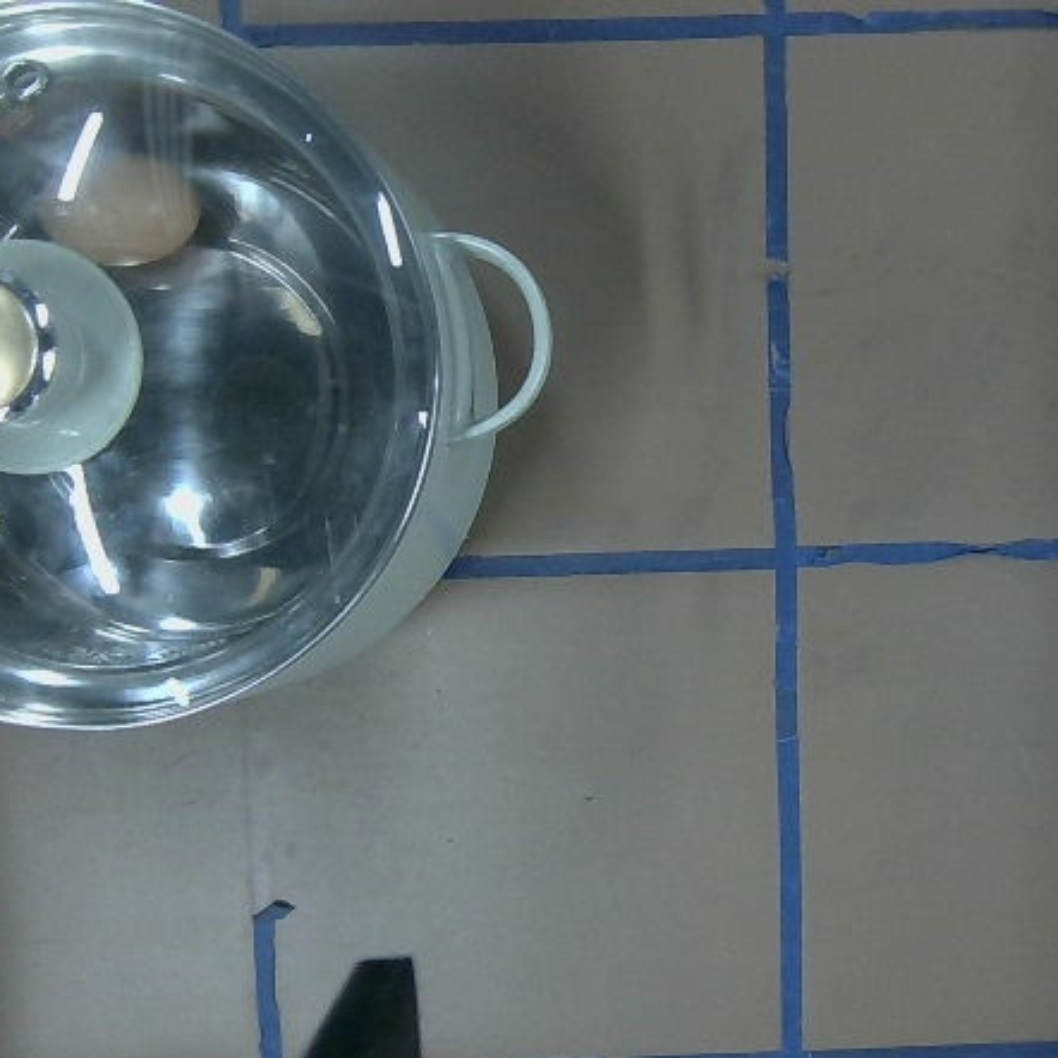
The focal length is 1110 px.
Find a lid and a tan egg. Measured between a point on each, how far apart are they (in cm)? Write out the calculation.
Lid: at (168, 357), depth ≈ 45.3 cm
Tan egg: at (130, 214), depth ≈ 42.3 cm
Offset across the image ≈ 5.0 cm
Depth offset = 45.3 - 42.3 = 3.0 cm
Distance = sqrt(offset across the image^2 + depth offset^2) = sqrt(5.0^2 + 3.0^2) = 5.8 cm
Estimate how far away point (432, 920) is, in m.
0.515
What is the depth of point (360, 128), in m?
0.490
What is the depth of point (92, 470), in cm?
45.0
